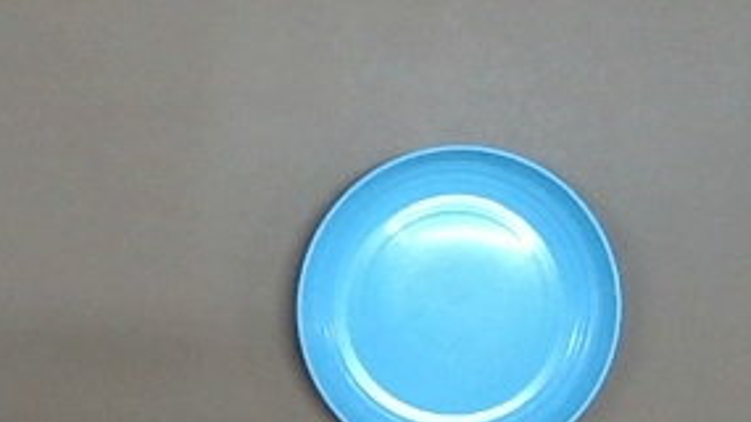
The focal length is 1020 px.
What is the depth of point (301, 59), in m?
0.630
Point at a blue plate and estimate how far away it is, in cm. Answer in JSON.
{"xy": [459, 286], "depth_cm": 63.5}
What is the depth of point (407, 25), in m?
0.632
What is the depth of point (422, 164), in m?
0.619
